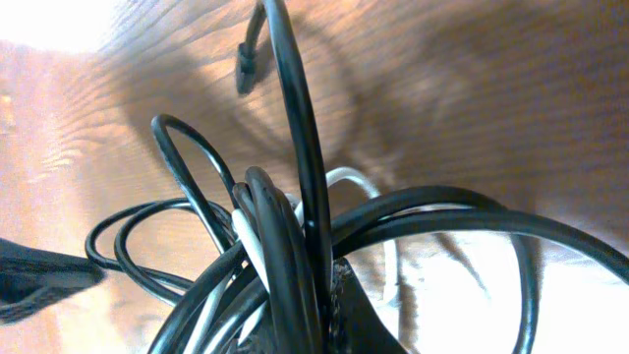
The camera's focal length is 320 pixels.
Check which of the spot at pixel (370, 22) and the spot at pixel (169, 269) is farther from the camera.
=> That would be the spot at pixel (169, 269).
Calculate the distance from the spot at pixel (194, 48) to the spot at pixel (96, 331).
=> ~0.488 meters
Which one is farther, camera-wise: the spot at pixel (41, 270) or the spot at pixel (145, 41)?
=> Probably the spot at pixel (145, 41).
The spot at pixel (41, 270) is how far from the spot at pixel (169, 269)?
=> ~0.125 meters
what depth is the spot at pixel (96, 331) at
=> Close to 0.479 meters.
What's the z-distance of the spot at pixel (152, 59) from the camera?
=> Depth: 0.247 meters.
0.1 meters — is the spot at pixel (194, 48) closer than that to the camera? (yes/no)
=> no
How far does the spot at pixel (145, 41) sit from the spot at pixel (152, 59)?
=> ~0.017 meters
